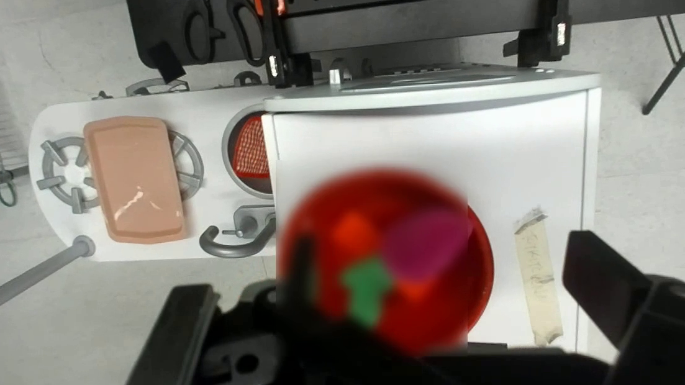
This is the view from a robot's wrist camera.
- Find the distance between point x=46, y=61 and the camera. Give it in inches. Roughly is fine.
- 51 inches
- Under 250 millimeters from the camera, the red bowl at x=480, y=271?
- no
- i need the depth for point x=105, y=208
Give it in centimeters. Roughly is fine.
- 83 centimeters
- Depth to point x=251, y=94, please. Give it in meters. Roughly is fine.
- 0.77 meters
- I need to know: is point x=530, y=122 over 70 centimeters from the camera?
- no
